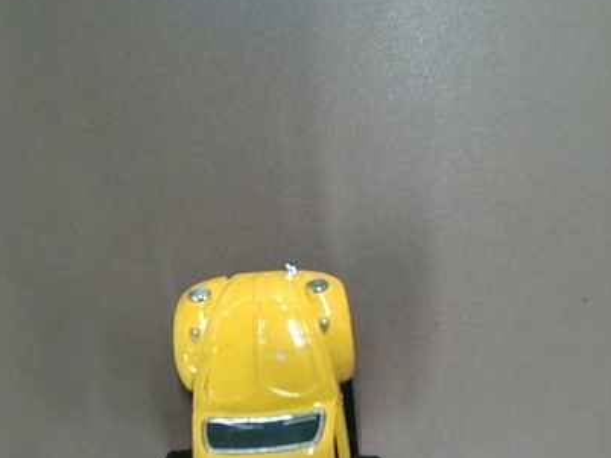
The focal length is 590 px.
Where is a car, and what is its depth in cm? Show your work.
Location: (263, 338)
Endpoints: (193, 455), (352, 449)
Size in the image = √((352 − 193)² + (455 − 449)²) = 159 px
Physical size ≈ 3.8 cm
Distance = focal length × physical size ÷ size in the image = 590 × 3.8 ÷ 159 = 14.1 cm
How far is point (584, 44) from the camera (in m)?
0.167
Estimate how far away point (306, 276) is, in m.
0.152
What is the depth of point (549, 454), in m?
0.173
